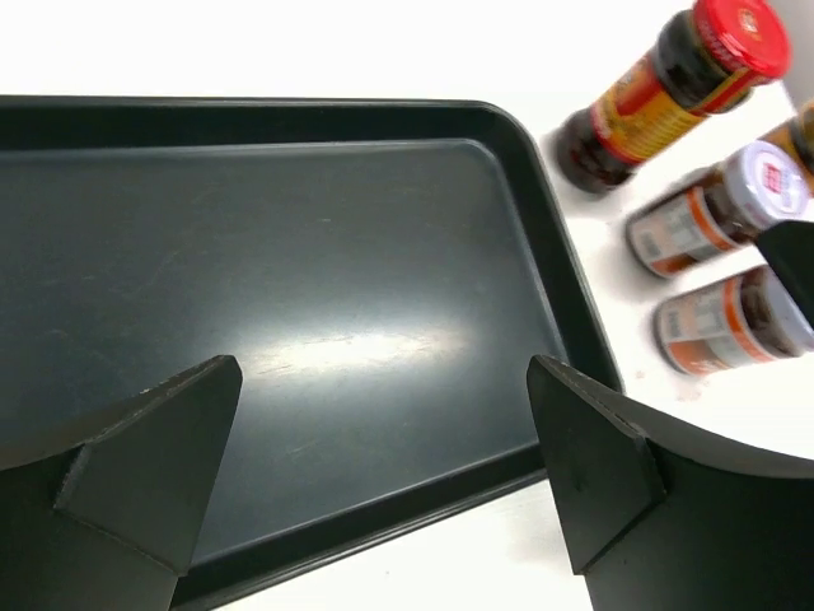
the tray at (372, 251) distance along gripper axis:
0.135 metres
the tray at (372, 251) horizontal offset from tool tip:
Left 0.010 metres
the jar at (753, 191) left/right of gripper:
Right
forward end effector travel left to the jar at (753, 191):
0.160 metres
